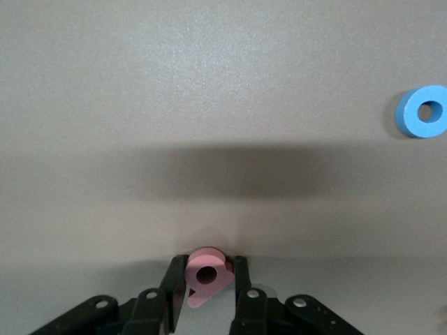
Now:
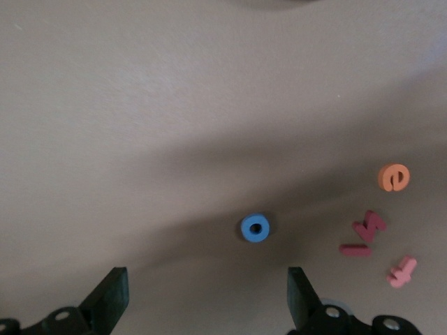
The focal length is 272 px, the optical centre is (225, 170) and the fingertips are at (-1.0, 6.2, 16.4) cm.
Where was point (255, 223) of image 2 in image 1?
[428, 100]
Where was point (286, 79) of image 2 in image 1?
out of view
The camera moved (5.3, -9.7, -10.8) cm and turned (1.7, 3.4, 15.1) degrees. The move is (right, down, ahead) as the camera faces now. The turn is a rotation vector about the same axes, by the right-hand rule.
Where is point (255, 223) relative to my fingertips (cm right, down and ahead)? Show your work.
Same point in image 1: (428, 100)
Lens distortion: small
Corrected for the turn = (428, 100) rotated by (-1.7, -3.4, -15.1) degrees = (380, 65)
Parallax in y = 65 - 223 = -158 px
Pixels from centre = 65 - 170 = -105 px
Depth = (focal length * move down - pixels from centre * move ahead) / parallax = (272 * (-9.7) - (-105) * (-10.8)) / (-158) = (-2638.4 - 1134) / (-158) = -3772.4 / (-158) = 23.9 cm
Right of the camera = (x - centre x) * depth / focal length = (255 - 225) * 23.9 / 272 = 2.6 cm
Down from the camera = (y - centre y) * depth / focal length = (223 - 170) * 23.9 / 272 = 4.7 cm
From the fingertips = (right, down, depth) - fingertips = (2.6, 4.7, 23.9) - (-1.0, 6.2, 16.4) = (3.6, -1.5, 7.5) cm
Is that point where the fingertips would close? no
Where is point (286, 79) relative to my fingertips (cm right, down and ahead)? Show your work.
Same point in image 1: out of view, so can't triangulate
Depth ≈ 22.6 cm
Right of the camera ≈ 5.0 cm
Down from the camera ≈ -7.7 cm
From the fingertips = (right, down, depth) - fingertips = (5.0, -7.7, 22.6) - (-1.0, 6.2, 16.4) = (6.0, -13.9, 6.2) cm
Is that point where the fingertips would close? no
